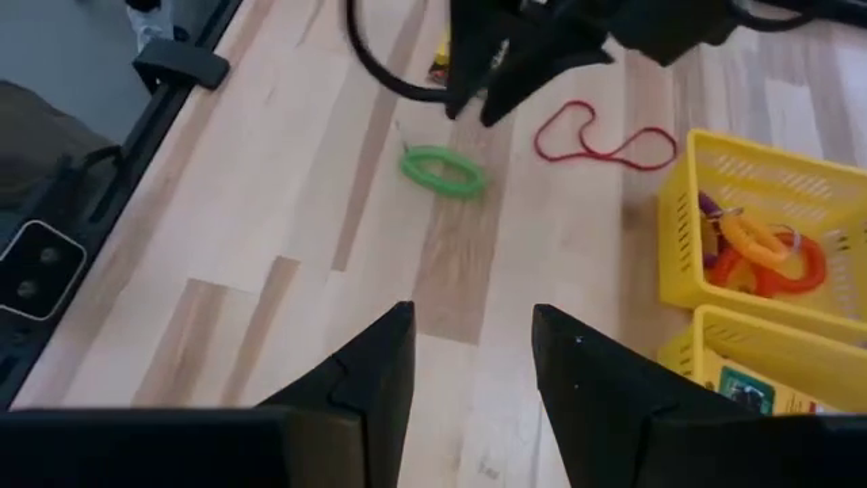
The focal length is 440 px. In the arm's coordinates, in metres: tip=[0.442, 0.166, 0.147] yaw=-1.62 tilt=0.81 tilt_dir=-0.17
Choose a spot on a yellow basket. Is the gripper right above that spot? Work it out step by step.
Yellow basket: at (802, 191)
Spot straight below the gripper: (418, 395)
Gap right in the picture ≈ 0.263 m
Gap up in the picture ≈ 0.134 m
Picture right, in the arm's axes = (cos(yaw), sin(yaw)) = (cos(-1.62), sin(-1.62)) = (-0.049, -0.999)
Picture up, in the arm's axes = (-sin(yaw), cos(yaw)) = (0.999, -0.049)
Move = gap right · picture right + gap up · picture up = 0.263 · (-0.049, -0.999) + 0.134 · (0.999, -0.049) = (0.121, -0.269) m
New position = tip + move = (0.442, 0.166) + (0.121, -0.269) = (0.563, -0.103) m
Distance to move = √(0.121² + (-0.269)²) = 0.295 m
Lined up (within 0.02 m)? 0.295 ≥ 0.02, so no
